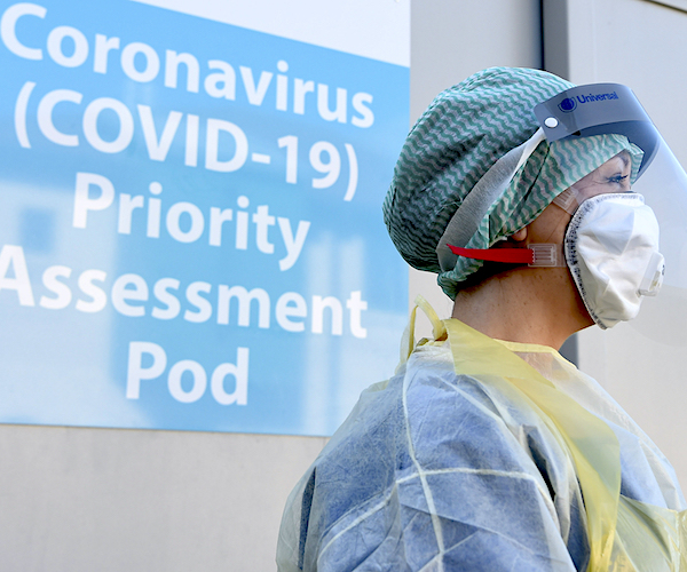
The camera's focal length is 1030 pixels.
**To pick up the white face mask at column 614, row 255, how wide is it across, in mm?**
Close to 129 mm.

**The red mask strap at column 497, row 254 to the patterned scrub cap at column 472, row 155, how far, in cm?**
Looks like 11 cm.

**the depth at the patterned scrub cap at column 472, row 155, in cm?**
Roughly 104 cm.

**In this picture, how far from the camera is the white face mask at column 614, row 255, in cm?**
Roughly 102 cm.

